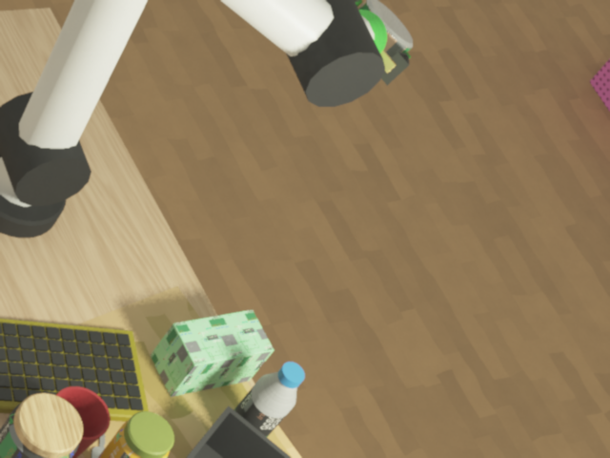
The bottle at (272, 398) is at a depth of 230 cm.
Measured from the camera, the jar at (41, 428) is 209 cm away.
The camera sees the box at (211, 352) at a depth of 235 cm.
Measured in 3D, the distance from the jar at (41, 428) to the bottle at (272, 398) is 32 cm.
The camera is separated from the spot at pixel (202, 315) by 249 cm.
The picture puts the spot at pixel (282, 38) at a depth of 215 cm.
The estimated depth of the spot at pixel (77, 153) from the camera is 234 cm.
